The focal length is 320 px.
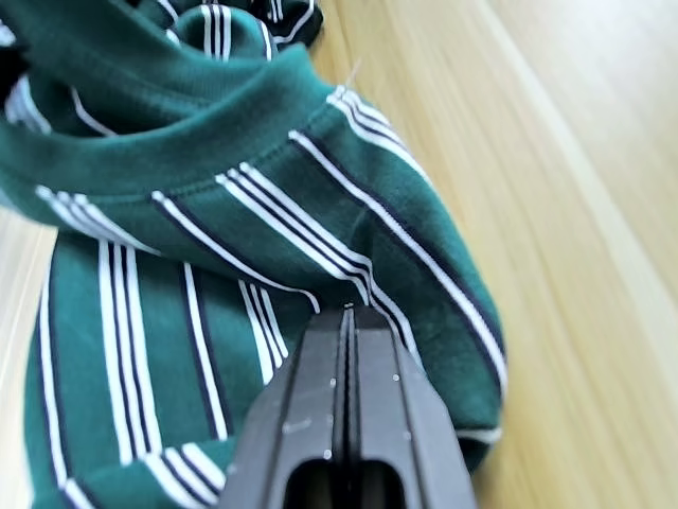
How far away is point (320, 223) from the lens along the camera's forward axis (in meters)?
0.105

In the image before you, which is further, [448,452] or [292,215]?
[292,215]

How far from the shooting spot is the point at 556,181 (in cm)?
10.6

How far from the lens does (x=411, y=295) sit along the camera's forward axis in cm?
8.8

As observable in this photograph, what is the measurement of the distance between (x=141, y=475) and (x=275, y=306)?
61 millimetres

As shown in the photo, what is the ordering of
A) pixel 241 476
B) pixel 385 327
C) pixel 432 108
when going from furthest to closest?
pixel 432 108
pixel 385 327
pixel 241 476

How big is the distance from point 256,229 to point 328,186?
0.090ft

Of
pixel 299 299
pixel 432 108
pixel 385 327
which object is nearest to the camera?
pixel 385 327

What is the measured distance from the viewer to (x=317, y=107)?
0.102 metres

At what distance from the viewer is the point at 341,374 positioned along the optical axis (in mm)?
67

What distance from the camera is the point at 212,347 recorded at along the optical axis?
9.8 centimetres

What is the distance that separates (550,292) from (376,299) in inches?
2.04

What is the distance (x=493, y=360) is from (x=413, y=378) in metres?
0.029

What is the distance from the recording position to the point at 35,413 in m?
0.105

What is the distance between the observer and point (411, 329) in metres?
0.088

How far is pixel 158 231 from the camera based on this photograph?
0.108 meters

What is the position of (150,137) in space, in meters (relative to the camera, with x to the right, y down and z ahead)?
(-0.063, -0.045, 0.105)

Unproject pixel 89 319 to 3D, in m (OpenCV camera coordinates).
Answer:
(-0.088, 0.015, 0.111)

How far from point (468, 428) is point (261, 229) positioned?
0.083 metres

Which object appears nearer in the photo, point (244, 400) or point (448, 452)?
point (448, 452)

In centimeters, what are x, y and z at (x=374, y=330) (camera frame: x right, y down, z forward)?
(0.8, 1.4, 8.0)

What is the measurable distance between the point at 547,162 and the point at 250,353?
0.116 m

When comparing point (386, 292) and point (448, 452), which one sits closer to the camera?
point (448, 452)
